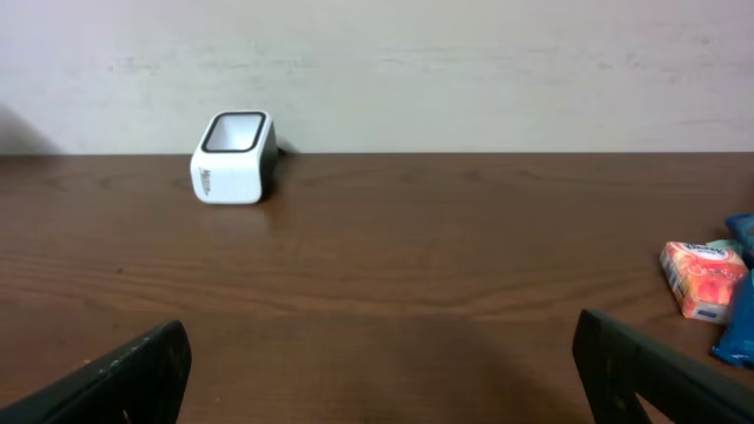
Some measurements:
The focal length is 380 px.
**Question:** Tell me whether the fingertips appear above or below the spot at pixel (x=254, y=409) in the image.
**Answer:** In the image, the fingertips are above the spot at pixel (x=254, y=409).

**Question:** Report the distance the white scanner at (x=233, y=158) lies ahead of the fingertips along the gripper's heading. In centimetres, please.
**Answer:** The white scanner at (x=233, y=158): 36.7 centimetres.

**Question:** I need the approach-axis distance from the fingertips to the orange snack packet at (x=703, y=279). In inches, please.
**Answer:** Roughly 7.1 inches.

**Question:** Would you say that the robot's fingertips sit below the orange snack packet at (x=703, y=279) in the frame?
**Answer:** Yes.

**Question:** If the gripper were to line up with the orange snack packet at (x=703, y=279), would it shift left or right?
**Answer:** My answer: right.

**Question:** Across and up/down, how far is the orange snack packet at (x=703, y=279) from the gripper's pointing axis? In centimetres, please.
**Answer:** It's 26.1 centimetres to the right and 10.4 centimetres down.

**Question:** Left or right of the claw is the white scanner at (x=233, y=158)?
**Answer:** Left, judging by the image.

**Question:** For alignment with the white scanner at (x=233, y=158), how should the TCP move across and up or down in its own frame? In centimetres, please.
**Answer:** The alignment correction needed for the white scanner at (x=233, y=158) in the gripper frame is 16.9 centimetres to the left and 6.1 centimetres down.

